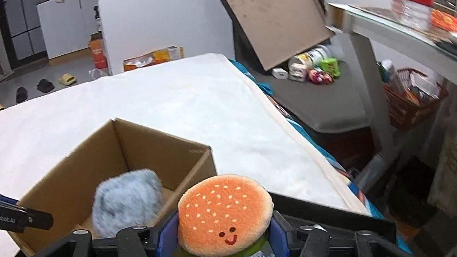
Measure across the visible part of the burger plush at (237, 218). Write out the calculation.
Actual span ≈ 4.2 cm
Opposite edges: (178, 218), (271, 219)
Apparent span = √((271 - 178)² + (219 - 218)²) = 93 px
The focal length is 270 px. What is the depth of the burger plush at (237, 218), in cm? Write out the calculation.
Distance = focal length × actual span / apparent span = 270 × 4.2 / 93 = 12.2 cm
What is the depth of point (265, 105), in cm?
52.8
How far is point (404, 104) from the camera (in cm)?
45.2
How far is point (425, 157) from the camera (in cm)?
64.8
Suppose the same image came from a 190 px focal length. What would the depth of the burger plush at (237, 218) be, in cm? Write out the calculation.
Distance = focal length × actual span / apparent span = 190 × 4.2 / 93 = 8.6 cm
